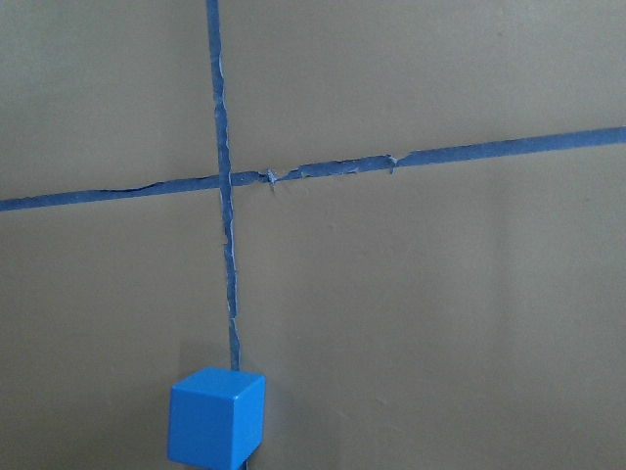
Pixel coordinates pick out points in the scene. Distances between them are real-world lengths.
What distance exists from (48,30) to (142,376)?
304 mm

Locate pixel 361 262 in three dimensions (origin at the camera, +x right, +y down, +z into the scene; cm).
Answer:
(3.3, 2.1, 31.8)

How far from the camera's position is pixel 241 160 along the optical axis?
0.341 m

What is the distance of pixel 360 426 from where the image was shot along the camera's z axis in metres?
0.316

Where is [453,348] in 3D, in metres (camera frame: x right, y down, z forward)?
(0.093, 0.076, 0.302)

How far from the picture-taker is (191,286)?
0.351 meters

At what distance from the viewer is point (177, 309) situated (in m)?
0.353

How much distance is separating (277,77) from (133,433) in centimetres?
30.1

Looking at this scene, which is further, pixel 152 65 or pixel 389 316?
pixel 152 65

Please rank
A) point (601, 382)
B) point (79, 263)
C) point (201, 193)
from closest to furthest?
1. point (601, 382)
2. point (201, 193)
3. point (79, 263)

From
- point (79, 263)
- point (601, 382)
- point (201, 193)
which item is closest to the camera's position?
point (601, 382)

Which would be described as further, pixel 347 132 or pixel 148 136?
pixel 148 136

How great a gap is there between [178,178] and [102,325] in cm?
13.7

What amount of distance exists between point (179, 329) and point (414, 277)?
0.184m

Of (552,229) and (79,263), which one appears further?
(79,263)

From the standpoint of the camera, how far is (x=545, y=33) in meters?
0.290

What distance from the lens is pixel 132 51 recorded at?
366mm

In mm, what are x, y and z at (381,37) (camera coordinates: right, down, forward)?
(47, -137, 316)

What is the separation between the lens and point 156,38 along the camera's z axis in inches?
14.19

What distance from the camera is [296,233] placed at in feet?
1.082

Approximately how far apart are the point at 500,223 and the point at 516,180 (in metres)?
0.030

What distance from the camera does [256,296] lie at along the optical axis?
33.7 cm

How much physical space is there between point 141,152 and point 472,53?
0.846ft
